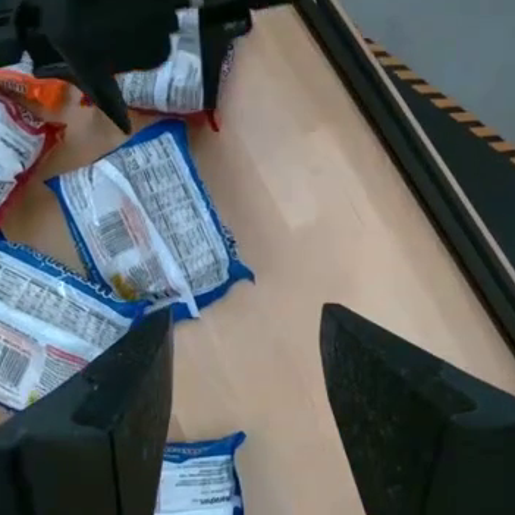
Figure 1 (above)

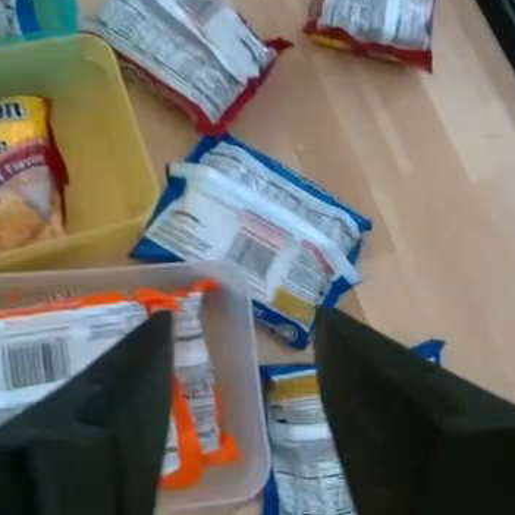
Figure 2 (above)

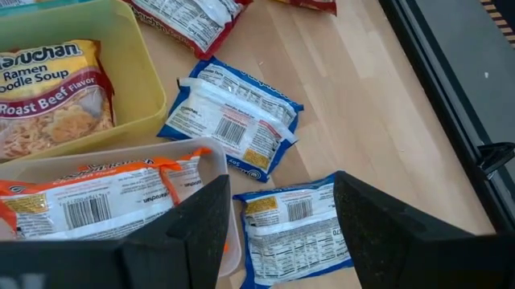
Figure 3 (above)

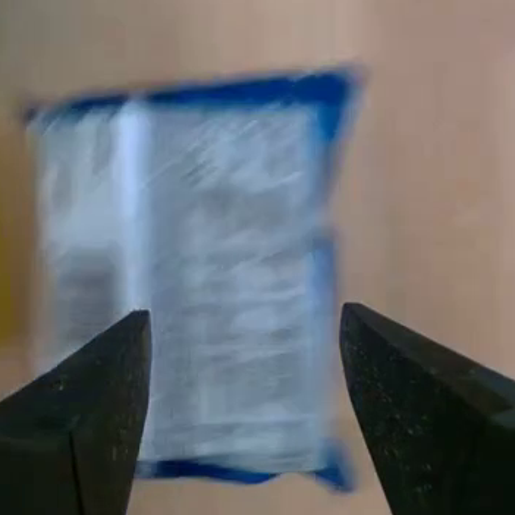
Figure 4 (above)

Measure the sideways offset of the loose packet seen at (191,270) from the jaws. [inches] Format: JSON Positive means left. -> {"left_in": 0.5}
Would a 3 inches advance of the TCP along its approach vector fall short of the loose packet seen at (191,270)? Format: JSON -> {"result": false}
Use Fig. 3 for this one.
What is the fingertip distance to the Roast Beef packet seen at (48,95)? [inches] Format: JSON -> {"result_in": 10.1}
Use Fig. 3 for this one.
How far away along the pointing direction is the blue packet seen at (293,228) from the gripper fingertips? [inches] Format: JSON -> {"result_in": 5.3}
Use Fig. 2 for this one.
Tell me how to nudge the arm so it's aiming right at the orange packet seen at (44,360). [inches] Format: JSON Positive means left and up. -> {"left_in": 3.2, "up_in": -2.7}
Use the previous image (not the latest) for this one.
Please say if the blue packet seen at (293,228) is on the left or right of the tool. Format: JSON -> {"result": "right"}
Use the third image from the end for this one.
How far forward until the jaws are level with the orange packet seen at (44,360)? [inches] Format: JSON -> {"result_in": 3.7}
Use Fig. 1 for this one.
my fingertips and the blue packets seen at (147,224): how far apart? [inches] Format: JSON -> {"result_in": 9.4}
